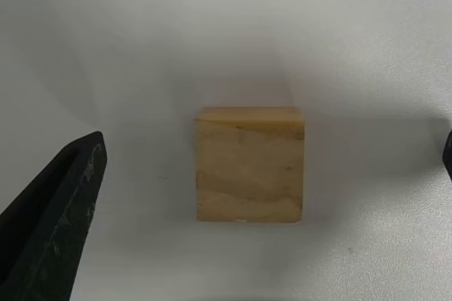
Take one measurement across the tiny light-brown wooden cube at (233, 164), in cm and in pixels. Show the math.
True size ≈ 2.5 cm
Edges: (195, 164), (304, 164)
Size in the image = 304 - 195 = 109 px
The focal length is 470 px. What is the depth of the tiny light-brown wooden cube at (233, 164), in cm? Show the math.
Depth = focal length * true size / size in the image = 470 * 2.5 / 109 = 10.8 cm
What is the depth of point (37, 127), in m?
0.138
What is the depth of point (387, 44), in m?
0.126
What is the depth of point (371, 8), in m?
0.124
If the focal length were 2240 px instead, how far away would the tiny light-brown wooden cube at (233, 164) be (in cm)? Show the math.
Depth = focal length * true size / size in the image = 2240 * 2.5 / 109 = 51.4 cm
